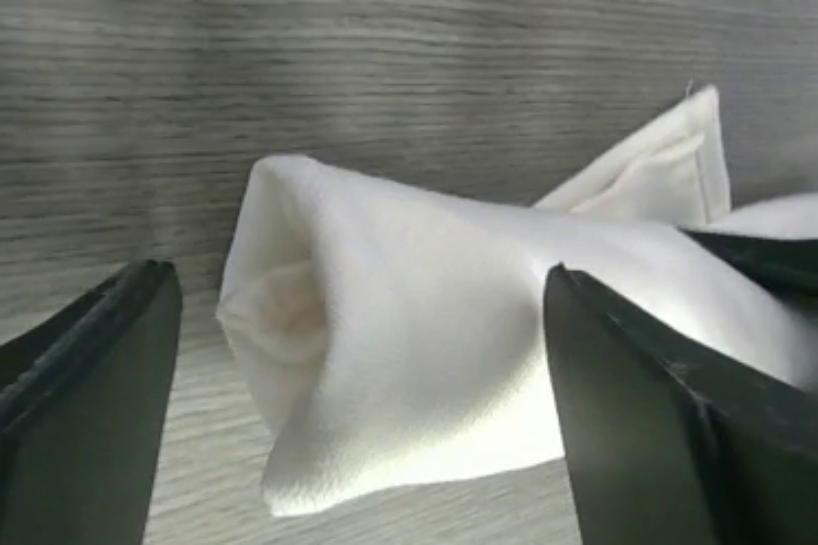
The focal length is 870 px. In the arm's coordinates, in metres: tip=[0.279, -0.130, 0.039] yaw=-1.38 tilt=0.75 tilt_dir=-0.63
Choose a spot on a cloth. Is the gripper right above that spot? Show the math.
Cloth: at (381, 319)
Going straight down, the gripper lands at: (361, 281)
Error right in the picture: about -0.002 m
Error up in the picture: about -0.002 m
Picture right, in the arm's axes = (cos(yaw), sin(yaw)) = (cos(-1.38), sin(-1.38)) = (0.190, -0.982)
Picture up, in the arm's axes = (-sin(yaw), cos(yaw)) = (0.982, 0.190)
Move = error right * picture right + error up * picture up = -0.002 * (0.190, -0.982) + (-0.002) * (0.982, 0.190) = (-0.002, 0.002) m
Goal = tip + move = (0.279, -0.130) + (-0.002, 0.002) = (0.277, -0.128) m
Distance to move = sqrt((-0.002)^2 + 0.002^2) = 0.003 m
Lined up (within 0.02 m)? 0.003 < 0.02, so yes
